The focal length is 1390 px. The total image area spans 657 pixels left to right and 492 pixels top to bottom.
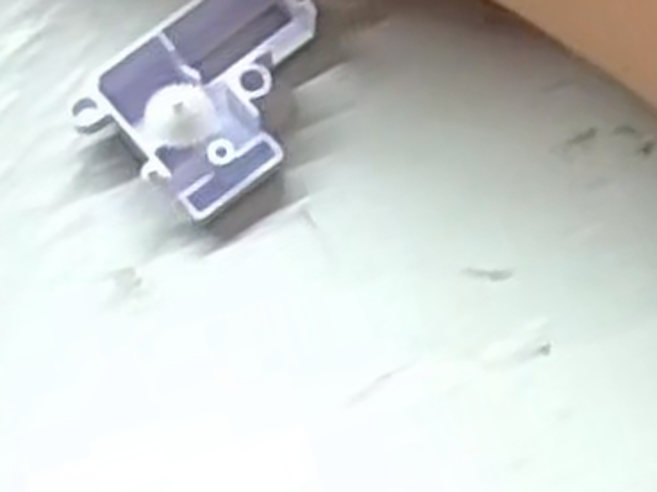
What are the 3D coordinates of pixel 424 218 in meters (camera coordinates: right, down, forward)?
(0.019, -0.005, 0.277)

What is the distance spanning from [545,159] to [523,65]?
0.069 ft

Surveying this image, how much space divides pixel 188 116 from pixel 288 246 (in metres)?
0.03

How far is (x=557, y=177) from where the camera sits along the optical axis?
0.926 ft

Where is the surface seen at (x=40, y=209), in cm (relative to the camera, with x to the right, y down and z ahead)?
(-5.7, -0.7, 27.1)

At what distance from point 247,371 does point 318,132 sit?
0.172 ft

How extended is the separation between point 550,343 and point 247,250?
0.198ft

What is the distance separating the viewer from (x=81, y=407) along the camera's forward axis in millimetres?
256

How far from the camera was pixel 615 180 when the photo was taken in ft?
0.93

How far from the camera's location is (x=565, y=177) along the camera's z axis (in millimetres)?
282

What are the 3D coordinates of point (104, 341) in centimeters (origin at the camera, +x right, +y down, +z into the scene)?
(-4.3, 1.8, 26.1)

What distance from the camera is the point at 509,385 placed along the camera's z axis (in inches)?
10.44

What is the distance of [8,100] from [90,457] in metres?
0.08

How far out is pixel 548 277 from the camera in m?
0.27

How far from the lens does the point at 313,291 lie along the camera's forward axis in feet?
0.88

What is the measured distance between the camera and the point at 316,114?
0.28 m

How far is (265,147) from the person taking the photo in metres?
0.27

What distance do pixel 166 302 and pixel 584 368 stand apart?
0.08 metres
